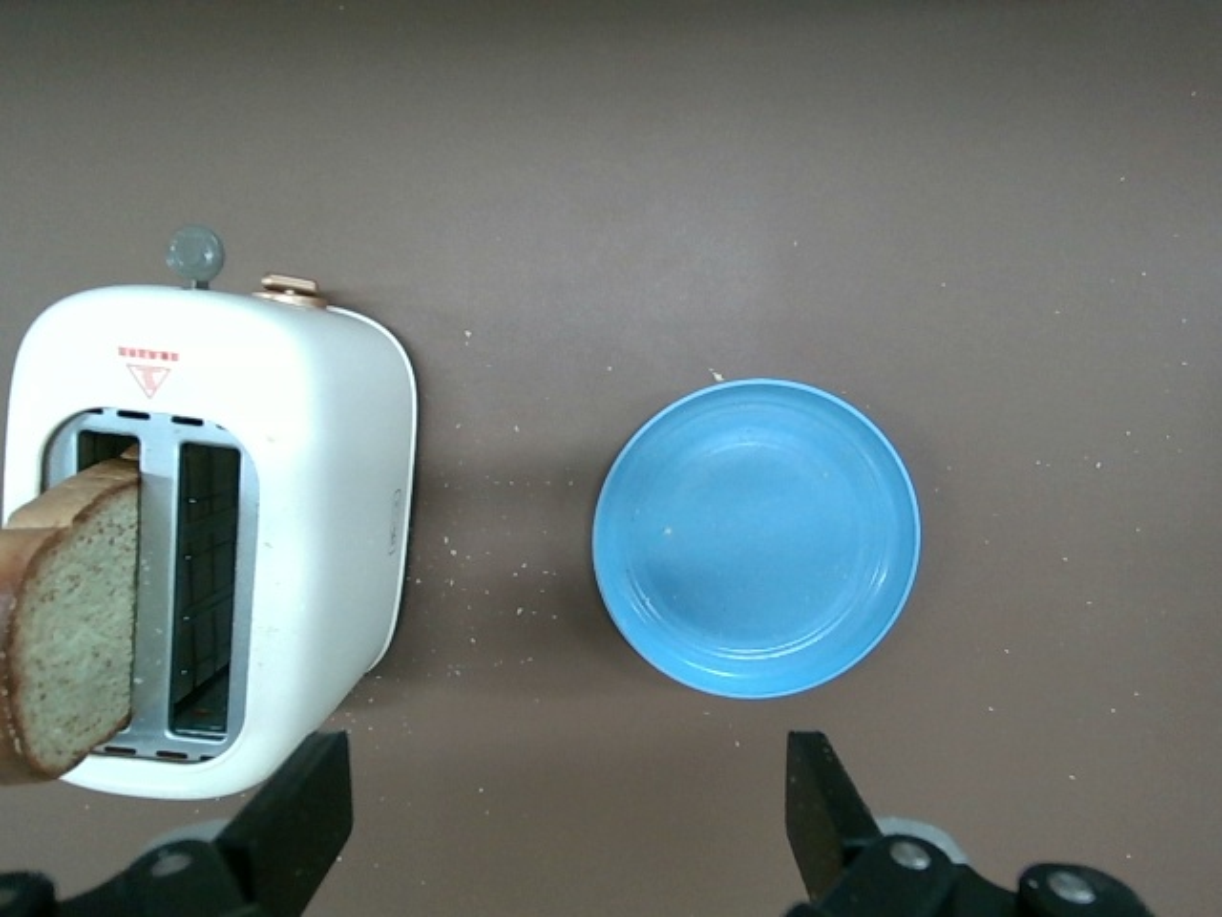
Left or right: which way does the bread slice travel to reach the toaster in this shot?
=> right
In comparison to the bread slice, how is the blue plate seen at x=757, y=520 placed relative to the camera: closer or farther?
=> farther
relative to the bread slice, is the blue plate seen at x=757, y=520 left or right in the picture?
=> right
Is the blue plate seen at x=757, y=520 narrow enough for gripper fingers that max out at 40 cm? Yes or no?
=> yes
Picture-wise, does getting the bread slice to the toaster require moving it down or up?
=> up
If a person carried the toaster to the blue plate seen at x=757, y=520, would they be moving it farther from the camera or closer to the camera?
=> farther
